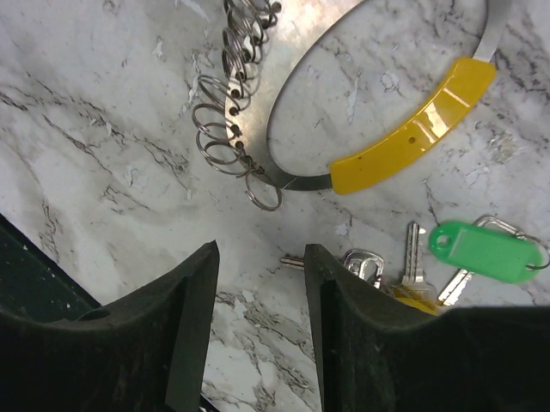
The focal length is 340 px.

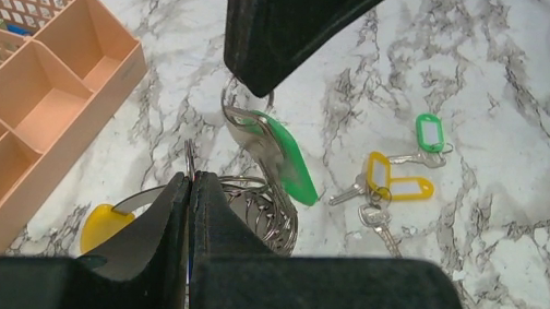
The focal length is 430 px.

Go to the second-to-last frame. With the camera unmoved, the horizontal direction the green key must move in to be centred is left.
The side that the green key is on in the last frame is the right.
